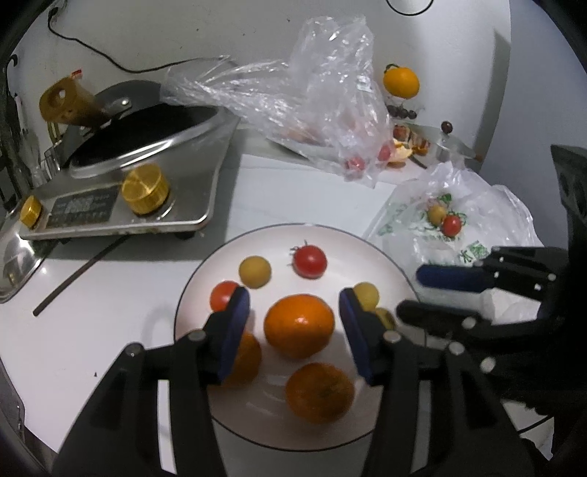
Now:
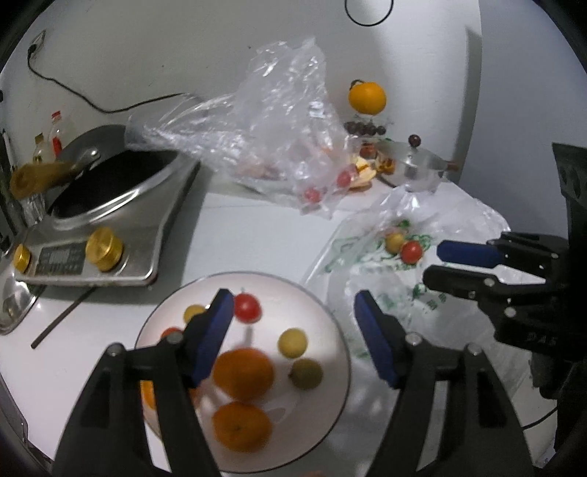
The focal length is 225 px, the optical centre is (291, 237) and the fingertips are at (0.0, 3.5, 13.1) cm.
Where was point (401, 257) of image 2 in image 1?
[441, 229]
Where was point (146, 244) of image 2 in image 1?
[198, 185]
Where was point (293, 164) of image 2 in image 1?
[341, 131]
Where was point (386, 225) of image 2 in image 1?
[435, 195]
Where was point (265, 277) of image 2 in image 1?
[330, 230]
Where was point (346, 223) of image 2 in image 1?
[401, 188]
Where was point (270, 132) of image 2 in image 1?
[325, 96]
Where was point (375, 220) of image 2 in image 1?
[424, 189]
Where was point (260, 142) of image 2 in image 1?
[304, 108]
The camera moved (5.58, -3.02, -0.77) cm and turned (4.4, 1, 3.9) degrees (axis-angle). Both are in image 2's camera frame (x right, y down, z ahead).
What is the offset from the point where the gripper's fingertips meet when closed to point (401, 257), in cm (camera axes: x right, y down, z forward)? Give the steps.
Match in image 1: (441, 229)
Lens distortion: too large to triangulate
Depth by eye ≈ 26.1 cm
Right of the camera ≈ 13.9 cm
Down from the camera ≈ 2.5 cm
From the fingertips = (right, down, depth) − fingertips = (13.9, 2.5, 26.1) − (0.0, 3.5, 13.1) = (13.9, -1.0, 13.0) cm
Between the fingers? no
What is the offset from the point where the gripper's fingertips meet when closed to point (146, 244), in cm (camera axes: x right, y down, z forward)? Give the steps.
Match in image 1: (198, 185)
Lens distortion: too large to triangulate
Depth by eye ≈ 18.0 cm
Right of the camera ≈ -13.7 cm
Down from the camera ≈ 0.7 cm
From the fingertips = (right, down, depth) − fingertips = (-13.7, 0.7, 18.0) − (0.0, 3.5, 13.1) = (-13.7, -2.8, 4.9) cm
Between the fingers? no
